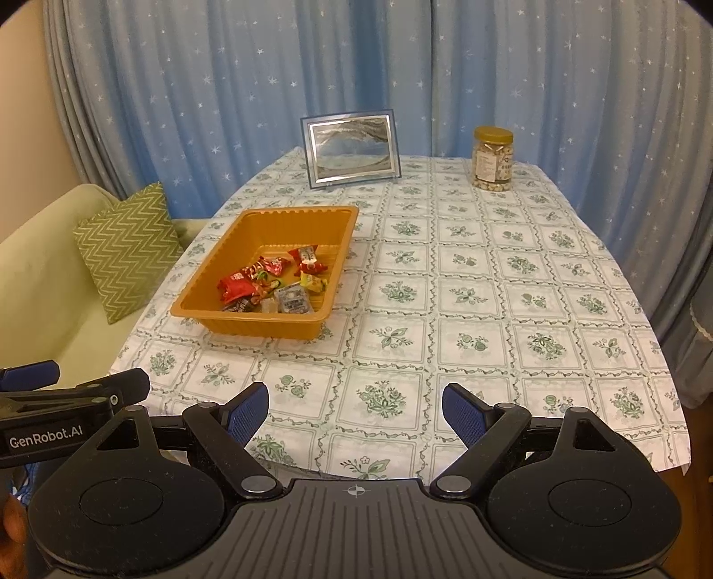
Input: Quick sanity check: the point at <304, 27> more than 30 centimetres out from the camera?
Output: Yes.
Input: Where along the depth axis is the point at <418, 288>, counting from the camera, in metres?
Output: 0.477 metres.
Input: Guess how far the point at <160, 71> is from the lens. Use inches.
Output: 32.6 inches.
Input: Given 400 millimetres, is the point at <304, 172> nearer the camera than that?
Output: No.
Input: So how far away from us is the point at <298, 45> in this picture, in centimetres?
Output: 74.6 centimetres.
